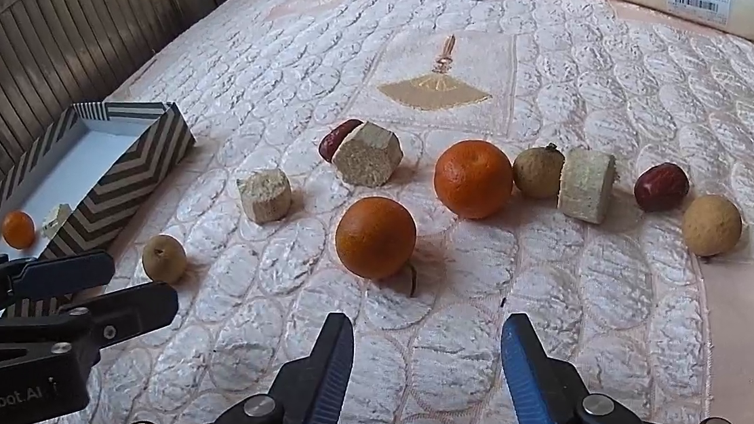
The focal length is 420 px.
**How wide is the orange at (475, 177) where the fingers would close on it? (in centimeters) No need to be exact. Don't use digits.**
Three centimetres.

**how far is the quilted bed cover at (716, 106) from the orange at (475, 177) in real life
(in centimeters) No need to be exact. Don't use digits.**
Eighteen centimetres.

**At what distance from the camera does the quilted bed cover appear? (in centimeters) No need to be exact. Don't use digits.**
Twenty-one centimetres.

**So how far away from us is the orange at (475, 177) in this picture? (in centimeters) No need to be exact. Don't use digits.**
Seventeen centimetres.

